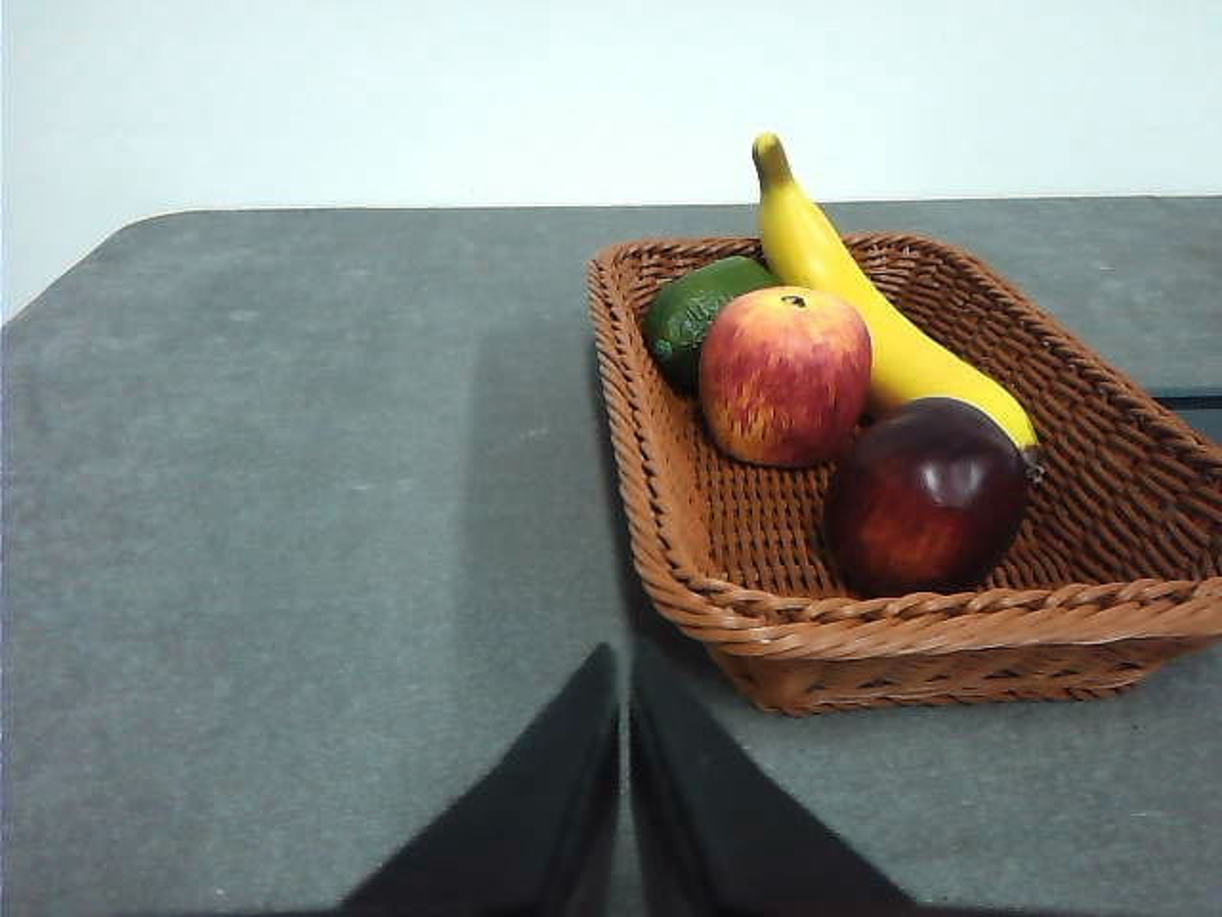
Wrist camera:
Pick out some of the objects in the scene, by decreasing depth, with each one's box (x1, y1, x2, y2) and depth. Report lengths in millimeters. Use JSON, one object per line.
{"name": "yellow banana", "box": [752, 134, 1037, 466], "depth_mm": 412}
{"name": "green avocado", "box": [642, 256, 781, 394], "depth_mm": 394}
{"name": "red apple", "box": [699, 287, 873, 468], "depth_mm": 329}
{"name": "brown wicker basket", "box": [588, 233, 1222, 714], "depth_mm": 300}
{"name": "dark purple fruit", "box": [823, 397, 1029, 596], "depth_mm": 266}

